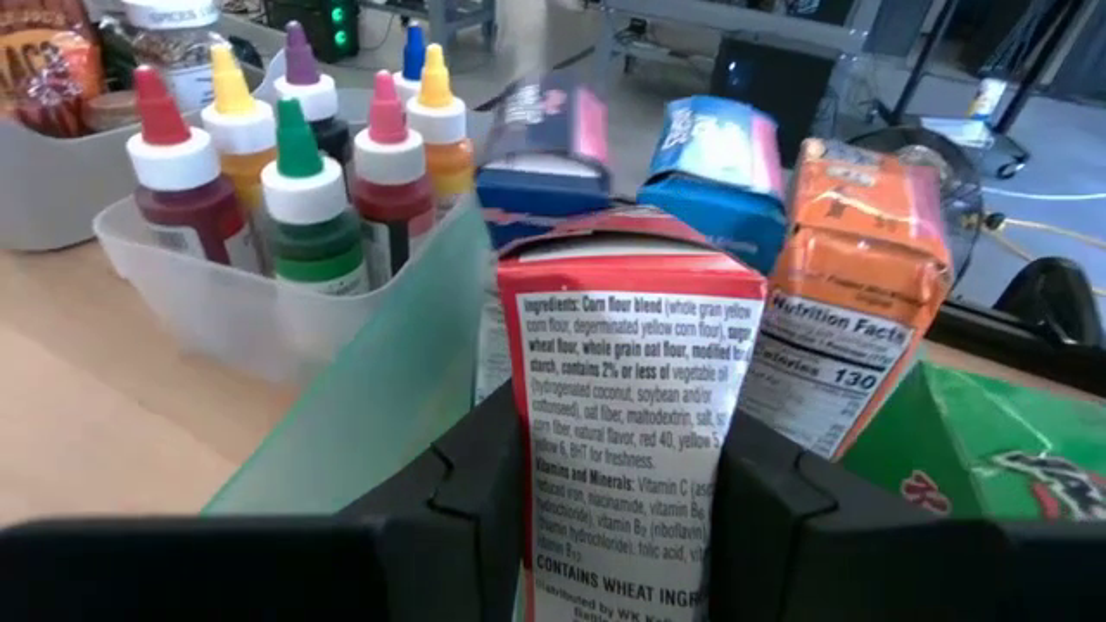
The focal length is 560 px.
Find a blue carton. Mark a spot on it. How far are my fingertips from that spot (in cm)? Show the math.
Where the fingertips would meet: pixel (604, 403), depth ≈ 10.9 cm
Blue carton: pixel (716, 173), depth ≈ 15.5 cm
Forward = object depth − fingertip depth = 15.5 − 10.9 = 4.6 cm
Right of the fingertips ≈ 3.5 cm
Down from the fingertips ≈ -5.6 cm
Total distance = √(forward² + right² + down²) = √(4.6² + 3.5² + (-5.6)²) = 8.0 cm
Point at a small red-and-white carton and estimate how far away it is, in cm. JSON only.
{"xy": [631, 303], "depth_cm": 7.7}
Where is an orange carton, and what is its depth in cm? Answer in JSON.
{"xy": [858, 287], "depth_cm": 14.0}
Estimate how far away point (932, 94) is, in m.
3.056
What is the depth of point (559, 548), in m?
0.085
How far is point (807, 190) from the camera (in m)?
0.154
